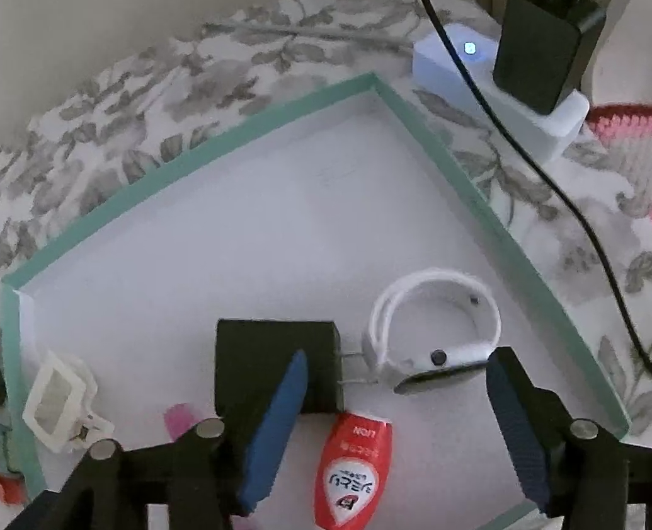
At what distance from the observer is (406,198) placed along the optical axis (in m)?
0.20

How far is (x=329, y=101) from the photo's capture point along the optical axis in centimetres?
22.0

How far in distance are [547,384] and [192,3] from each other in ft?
1.58

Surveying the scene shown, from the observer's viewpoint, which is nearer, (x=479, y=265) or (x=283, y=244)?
(x=479, y=265)

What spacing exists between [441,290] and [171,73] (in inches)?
12.03

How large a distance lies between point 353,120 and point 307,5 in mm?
185

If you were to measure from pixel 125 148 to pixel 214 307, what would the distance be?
174 millimetres

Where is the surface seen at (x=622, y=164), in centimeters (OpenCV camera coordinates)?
(19.8, -6.9, 19.9)

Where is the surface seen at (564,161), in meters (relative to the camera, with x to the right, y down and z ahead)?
(0.144, -0.064, 0.199)

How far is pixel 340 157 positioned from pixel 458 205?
0.08 meters

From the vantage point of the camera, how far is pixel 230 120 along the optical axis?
0.830ft

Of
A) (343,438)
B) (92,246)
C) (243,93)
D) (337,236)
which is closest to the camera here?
(343,438)

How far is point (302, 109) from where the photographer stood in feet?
0.72

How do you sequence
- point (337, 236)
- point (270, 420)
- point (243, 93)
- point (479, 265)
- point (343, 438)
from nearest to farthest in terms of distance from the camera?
1. point (270, 420)
2. point (343, 438)
3. point (479, 265)
4. point (337, 236)
5. point (243, 93)

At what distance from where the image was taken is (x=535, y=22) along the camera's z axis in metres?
0.14

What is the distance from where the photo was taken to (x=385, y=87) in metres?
0.21

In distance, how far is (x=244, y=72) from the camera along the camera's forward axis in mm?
283

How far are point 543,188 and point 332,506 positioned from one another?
0.20 metres

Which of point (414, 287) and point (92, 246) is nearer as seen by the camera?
point (414, 287)

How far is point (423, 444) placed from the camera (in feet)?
0.51

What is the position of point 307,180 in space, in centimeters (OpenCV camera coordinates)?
(-1.1, -4.8, 22.1)

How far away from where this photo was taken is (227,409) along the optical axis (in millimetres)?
147

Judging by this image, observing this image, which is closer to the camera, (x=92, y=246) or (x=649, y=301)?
(x=649, y=301)
